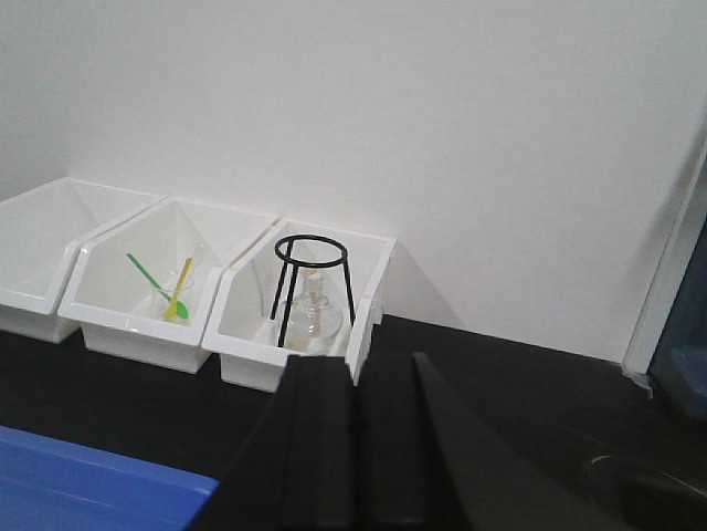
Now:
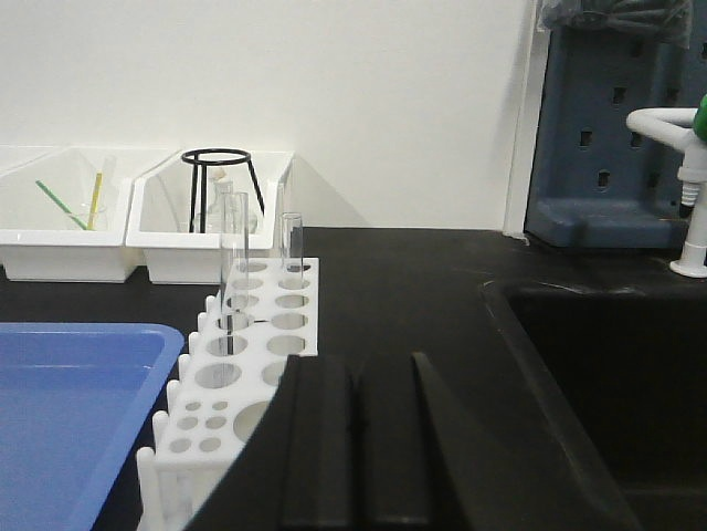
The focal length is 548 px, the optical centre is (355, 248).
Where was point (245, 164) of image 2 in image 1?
[340, 266]
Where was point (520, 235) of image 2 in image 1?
[643, 379]
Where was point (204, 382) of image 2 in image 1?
out of view
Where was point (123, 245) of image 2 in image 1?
[199, 346]
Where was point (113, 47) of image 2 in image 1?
[228, 108]
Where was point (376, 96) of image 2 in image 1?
[498, 196]
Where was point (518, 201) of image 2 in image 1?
[648, 339]
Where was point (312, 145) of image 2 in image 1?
[416, 235]
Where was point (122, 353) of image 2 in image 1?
[171, 506]
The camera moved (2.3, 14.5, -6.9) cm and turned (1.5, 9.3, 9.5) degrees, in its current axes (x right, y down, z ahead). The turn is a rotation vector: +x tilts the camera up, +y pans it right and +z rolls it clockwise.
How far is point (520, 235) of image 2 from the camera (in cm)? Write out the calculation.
In image 1: (643, 379)
Lens distortion: small
Corrected for the turn = (643, 379) rotated by (-1.5, -9.3, -9.5) degrees = (556, 345)
Disparity in y = 345 - 235 = 110 px
Pixels from centre = 345 - 248 = 97 px
Depth = (focal length * move down - pixels from centre * move ahead) / disparity = (548 * 14.5 - 97 * (-6.9)) / 110 = (7946 - (-669.3)) / 110 = 8615.3 / 110 = 78.3 cm
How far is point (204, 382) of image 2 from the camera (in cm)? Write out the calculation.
In image 1: out of view, so can't triangulate
Depth: about 28.3 cm
